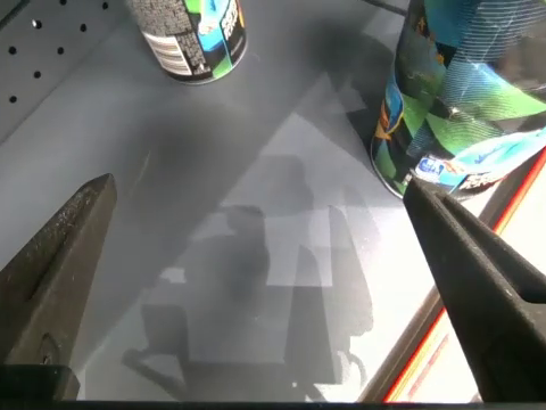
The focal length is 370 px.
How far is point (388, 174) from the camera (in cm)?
20.0
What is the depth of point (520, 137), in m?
0.13
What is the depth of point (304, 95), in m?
0.24
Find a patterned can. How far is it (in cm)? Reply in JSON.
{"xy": [193, 32], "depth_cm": 22.4}
